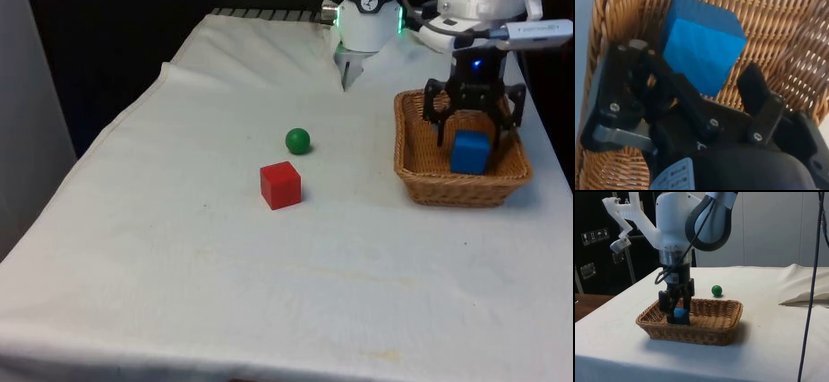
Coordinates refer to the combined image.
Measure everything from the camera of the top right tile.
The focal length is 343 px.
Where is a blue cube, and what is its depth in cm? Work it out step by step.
Location: (702, 44)
Endpoints: (661, 34), (737, 59)
Apparent span = √((737 − 661)² + (59 − 34)²) = 80 px
Physical span ≈ 5.6 cm
Depth = focal length × physical span / apparent span = 343 × 5.6 / 80 = 24.0 cm
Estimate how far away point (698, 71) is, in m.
0.238
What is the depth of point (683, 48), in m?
0.228
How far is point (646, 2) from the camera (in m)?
0.264
